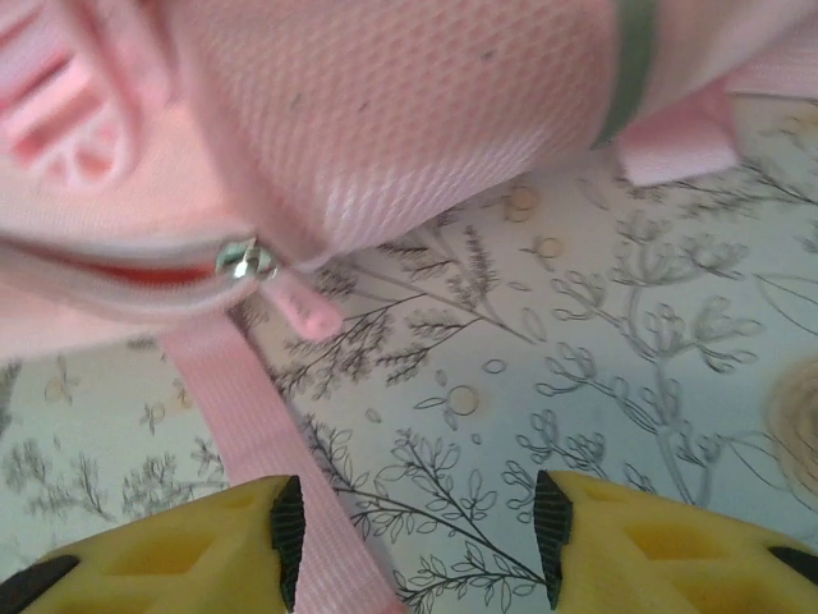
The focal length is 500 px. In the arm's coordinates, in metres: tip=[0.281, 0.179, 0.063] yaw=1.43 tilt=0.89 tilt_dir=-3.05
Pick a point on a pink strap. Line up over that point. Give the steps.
Pink strap: at (244, 415)
Going straight down, the gripper lands at: (467, 506)
Offset right in the picture ≈ -0.072 m
Offset up in the picture ≈ 0.030 m
Picture right, in the arm's axes = (cos(yaw), sin(yaw)) = (cos(1.43), sin(1.43)) = (0.140, 0.990)
Picture up, in the arm's axes = (-sin(yaw), cos(yaw)) = (-0.990, 0.140)
Move = offset right × picture right + offset up × picture up = -0.072 × (0.140, 0.990) + 0.030 × (-0.990, 0.140) = (-0.040, -0.067) m
Target = tip + move = (0.281, 0.179) + (-0.040, -0.067) = (0.241, 0.112) m
Length of the move = √((-0.040)² + (-0.067)²) = 0.078 m
Lined up before the move (within 0.02 m)? 0.078 ≥ 0.02, so no
